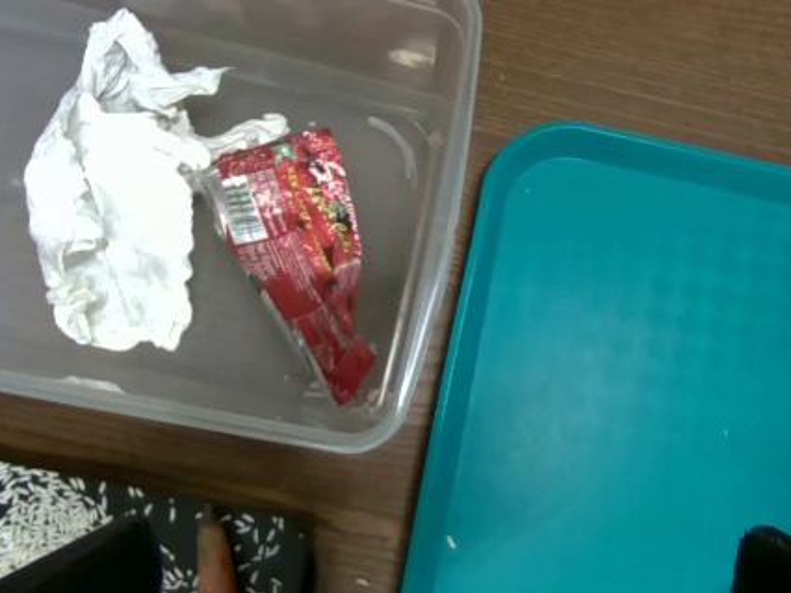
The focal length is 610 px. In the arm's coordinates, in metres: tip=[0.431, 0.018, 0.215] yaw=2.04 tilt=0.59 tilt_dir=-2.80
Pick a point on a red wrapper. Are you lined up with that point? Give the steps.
Red wrapper: at (275, 184)
Spot straight below the gripper: (411, 455)
Gap right in the image ≈ -0.069 m
Gap up in the image ≈ 0.131 m
Image right, in the arm's axes = (cos(yaw), sin(yaw)) = (cos(2.04), sin(2.04)) = (-0.452, 0.892)
Image up, in the arm's axes = (-sin(yaw), cos(yaw)) = (-0.892, -0.452)
Move = gap right × image right + gap up × image up = -0.069 × (-0.452, 0.892) + 0.131 × (-0.892, -0.452) = (-0.086, -0.121) m
Target = tip + move = (0.431, 0.018) + (-0.086, -0.121) = (0.345, -0.103) m
Length of the move = √((-0.086)² + (-0.121)²) = 0.148 m
Lined up (within 0.02 m)? 0.148 ≥ 0.02, so no
